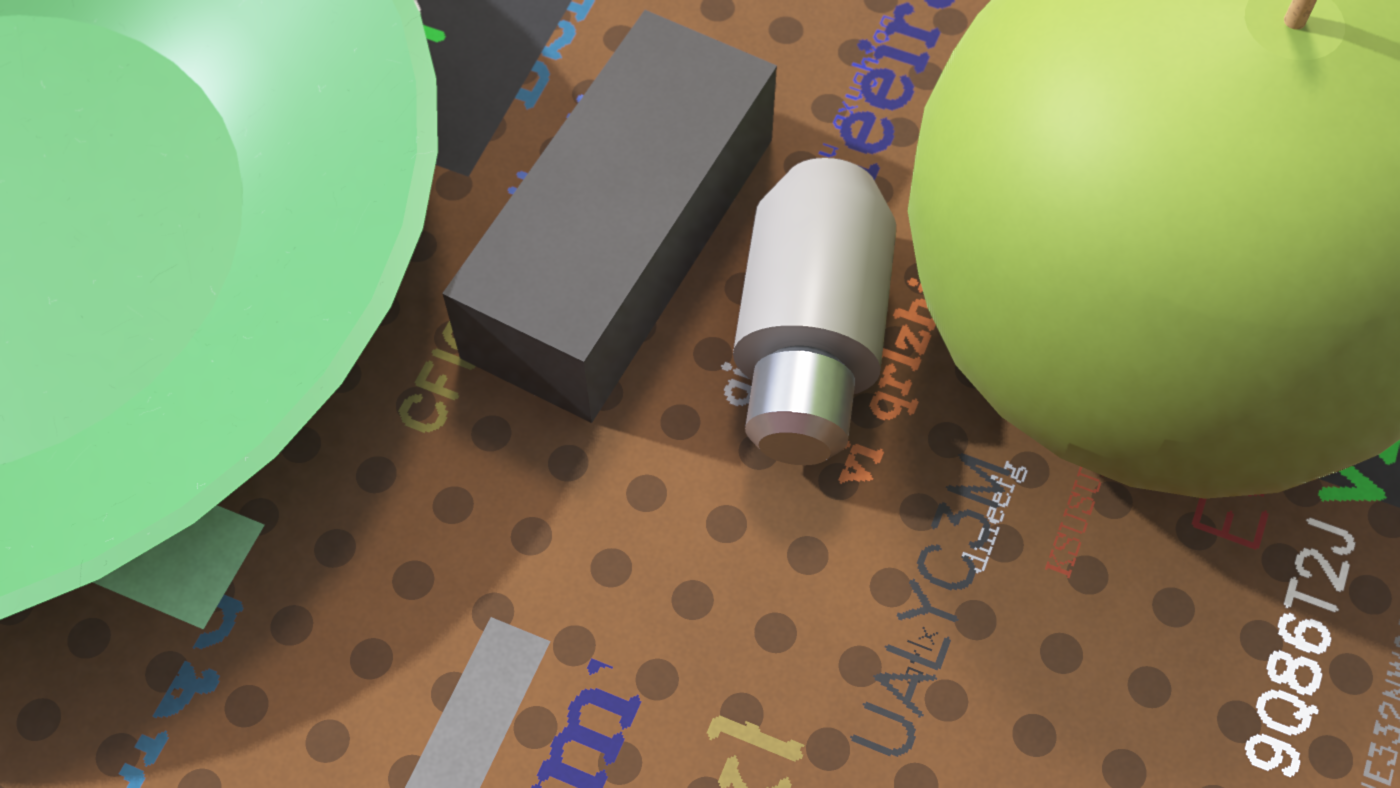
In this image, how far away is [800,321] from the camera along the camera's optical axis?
230 millimetres

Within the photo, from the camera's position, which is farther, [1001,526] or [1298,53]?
[1001,526]

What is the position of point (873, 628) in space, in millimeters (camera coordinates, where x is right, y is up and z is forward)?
(24, -33, 232)

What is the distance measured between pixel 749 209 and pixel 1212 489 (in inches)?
3.52

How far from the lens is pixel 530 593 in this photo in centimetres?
23.4

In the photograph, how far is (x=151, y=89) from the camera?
0.271 meters

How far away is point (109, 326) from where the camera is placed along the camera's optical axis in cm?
25.0

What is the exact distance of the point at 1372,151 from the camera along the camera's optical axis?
0.603ft

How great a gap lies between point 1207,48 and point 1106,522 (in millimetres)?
78

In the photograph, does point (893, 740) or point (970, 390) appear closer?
point (893, 740)

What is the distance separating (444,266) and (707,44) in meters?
0.054

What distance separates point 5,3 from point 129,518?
111 mm

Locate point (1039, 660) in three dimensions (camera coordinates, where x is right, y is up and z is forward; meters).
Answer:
(0.047, -0.037, 0.230)

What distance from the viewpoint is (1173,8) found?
19.2 cm

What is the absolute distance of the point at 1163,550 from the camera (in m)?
0.237

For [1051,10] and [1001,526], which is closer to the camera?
[1051,10]

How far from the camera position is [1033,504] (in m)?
0.241

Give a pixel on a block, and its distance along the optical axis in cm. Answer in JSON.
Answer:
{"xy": [613, 215], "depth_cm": 24.1}
